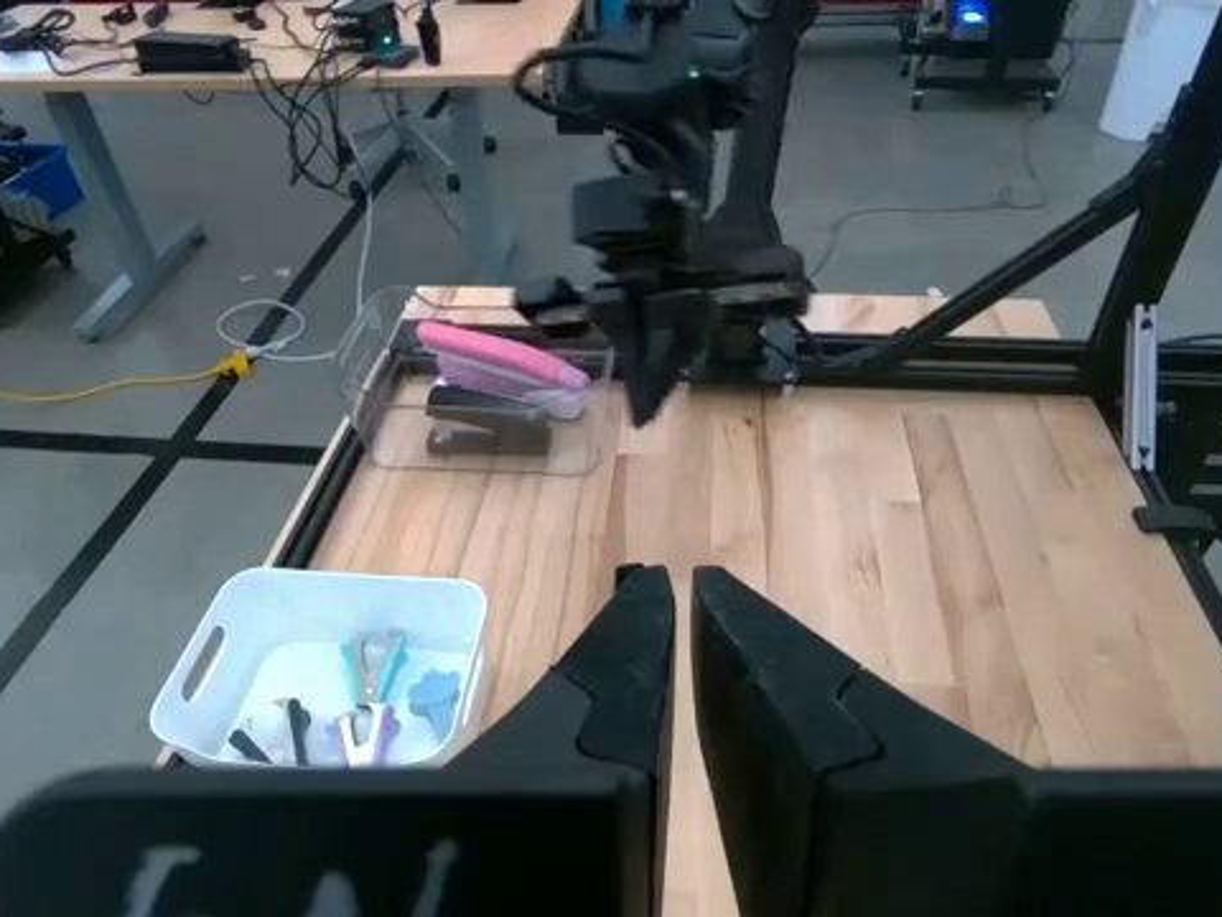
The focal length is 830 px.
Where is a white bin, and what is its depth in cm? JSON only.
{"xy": [283, 620], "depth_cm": 62.0}
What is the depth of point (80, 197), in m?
3.427
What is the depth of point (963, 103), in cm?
373.2
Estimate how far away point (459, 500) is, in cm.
75.8
